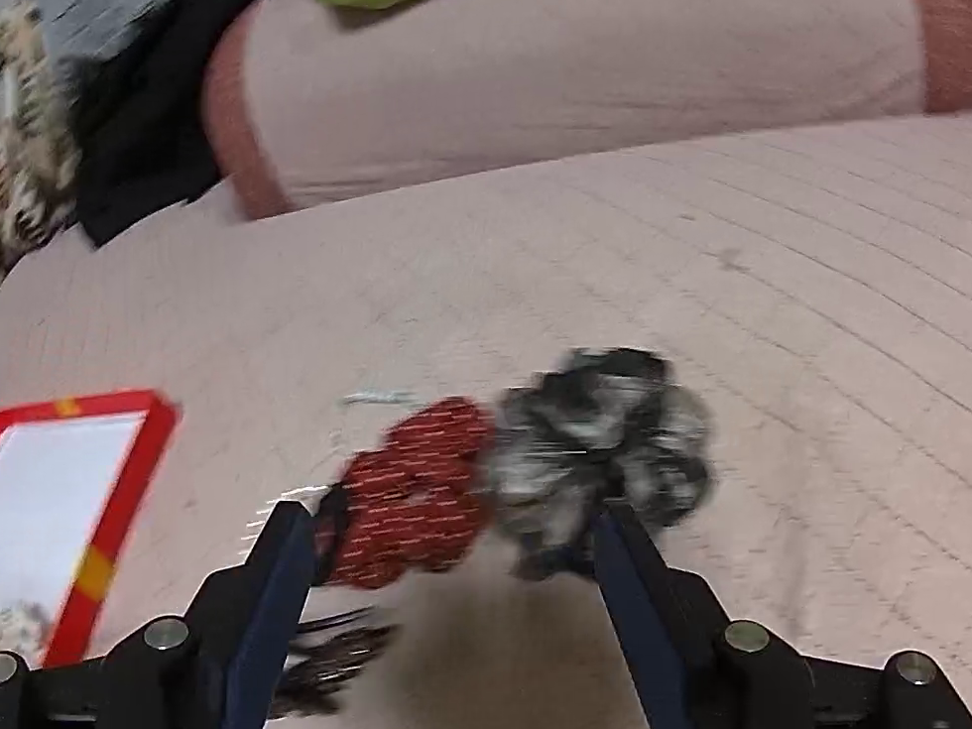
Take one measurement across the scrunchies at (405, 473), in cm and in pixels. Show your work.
True size ≈ 7.4 cm
Edge pixels: (402, 576), (407, 417)
Apparent size = √((407 − 402)² + (576 − 417)²) = 159 px
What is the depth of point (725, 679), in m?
0.07
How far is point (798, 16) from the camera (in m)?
0.35
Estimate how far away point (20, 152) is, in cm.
69.5
